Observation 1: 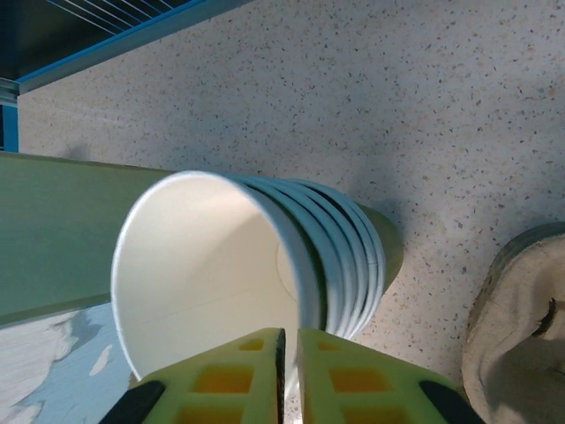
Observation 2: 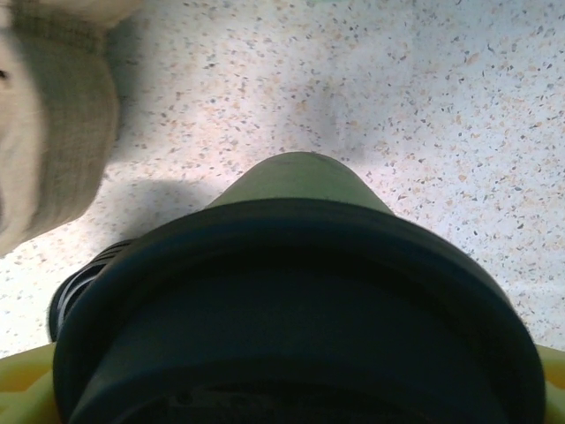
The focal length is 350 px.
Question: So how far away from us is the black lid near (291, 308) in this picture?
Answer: Approximately 0.045 m

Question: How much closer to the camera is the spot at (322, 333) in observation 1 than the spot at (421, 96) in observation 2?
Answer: 0.120 m

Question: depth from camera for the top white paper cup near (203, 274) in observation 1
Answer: Approximately 0.164 m

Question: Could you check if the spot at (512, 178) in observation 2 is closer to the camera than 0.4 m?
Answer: Yep

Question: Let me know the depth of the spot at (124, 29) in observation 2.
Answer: Approximately 0.203 m

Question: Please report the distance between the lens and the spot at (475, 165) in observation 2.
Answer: Approximately 0.214 m

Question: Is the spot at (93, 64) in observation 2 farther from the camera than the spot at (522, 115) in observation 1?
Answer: Nope

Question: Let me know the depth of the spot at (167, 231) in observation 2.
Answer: Approximately 0.052 m

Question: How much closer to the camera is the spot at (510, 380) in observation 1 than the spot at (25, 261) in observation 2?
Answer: 0.093 m

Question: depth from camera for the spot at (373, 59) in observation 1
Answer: Approximately 0.275 m

